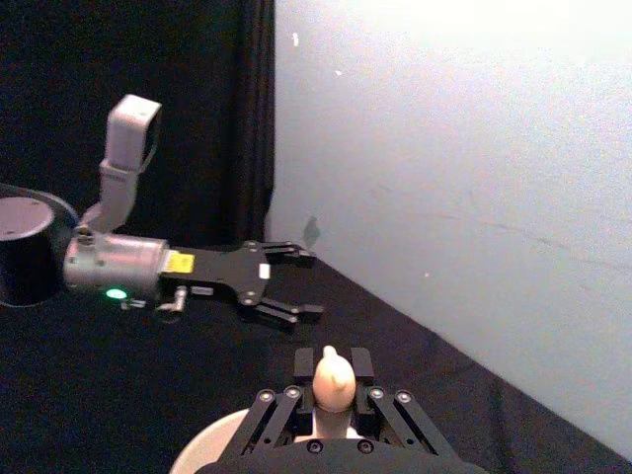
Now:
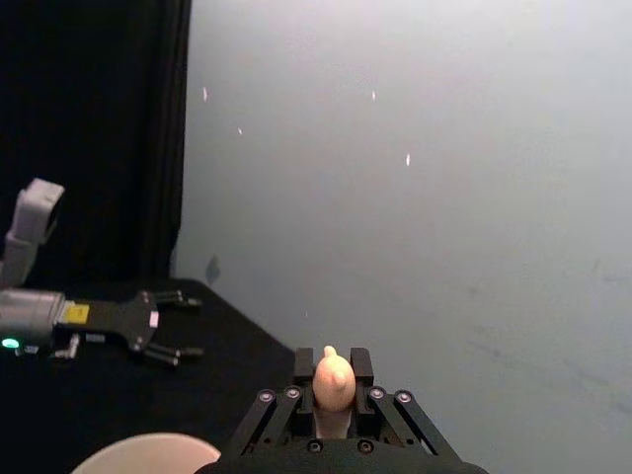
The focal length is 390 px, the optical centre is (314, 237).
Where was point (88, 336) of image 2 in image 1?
[194, 288]
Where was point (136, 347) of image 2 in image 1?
[248, 301]
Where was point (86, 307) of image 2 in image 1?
[191, 256]
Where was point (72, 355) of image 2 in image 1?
[179, 308]
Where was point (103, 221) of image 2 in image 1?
[199, 186]
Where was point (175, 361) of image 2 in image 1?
[292, 319]
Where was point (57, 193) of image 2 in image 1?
[152, 108]
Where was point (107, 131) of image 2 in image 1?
[198, 91]
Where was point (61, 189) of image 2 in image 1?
[156, 105]
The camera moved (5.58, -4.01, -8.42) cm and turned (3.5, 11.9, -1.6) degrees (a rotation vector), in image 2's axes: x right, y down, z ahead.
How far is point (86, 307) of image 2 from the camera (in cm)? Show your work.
In image 1: (191, 256)
Lens distortion: small
With the camera's turn undone = (191, 256) rotated by (-3.5, -11.9, 1.6) degrees = (92, 278)
Disparity in y = 278 - 307 = -29 px
Pixels from centre = 278 - 237 = 41 px
Depth = (focal length * move down - pixels from centre * move ahead) / disparity = (390 * (-4.01) - 41 * (-8.42)) / (-29) = (-1563.9 - (-345.22)) / (-29) = -1218.68 / (-29) = 42.0 cm
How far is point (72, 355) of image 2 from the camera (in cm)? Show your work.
In image 1: (179, 308)
Lens distortion: small
With the camera's turn undone = (179, 308) rotated by (-3.5, -11.9, 1.6) degrees = (74, 336)
Disparity in y = 336 - 355 = -19 px
Pixels from centre = 336 - 237 = 99 px
Depth = (focal length * move down - pixels from centre * move ahead) / disparity = (390 * (-4.01) - 99 * (-8.42)) / (-19) = (-1563.9 - (-833.58)) / (-19) = -730.32 / (-19) = 38.4 cm
